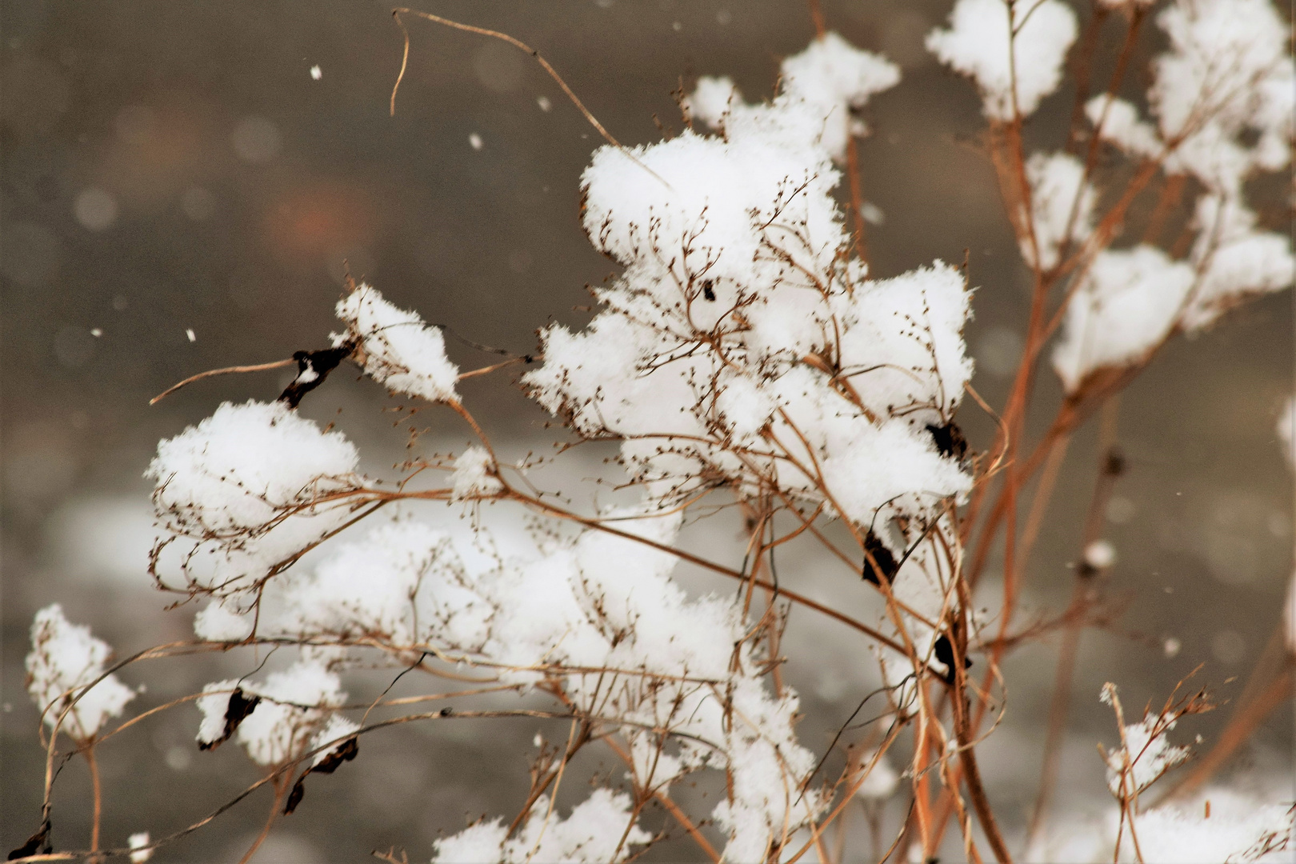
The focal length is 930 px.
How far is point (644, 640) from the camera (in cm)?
24.8
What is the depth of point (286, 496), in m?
0.215
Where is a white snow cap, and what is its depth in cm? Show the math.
Pixel: (762, 311)
Edge pixels: (692, 98), (844, 517)
Size in pixels = sqrt((844 - 692)**2 + (517 - 98)**2) = 446 px
True size ~ 10.2 cm
Depth = focal length * true size / size in pixels = 930 * 10.2 / 446 = 21.3 cm
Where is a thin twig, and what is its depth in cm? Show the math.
Pixel: (221, 372)
Edge pixels: (150, 399), (292, 358)
Size in pixels = sqrt((292 - 150)**2 + (399 - 358)**2) = 148 px
True size ~ 3.4 cm
Depth = focal length * true size / size in pixels = 930 * 3.4 / 148 = 21.4 cm
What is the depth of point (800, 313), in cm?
21.4
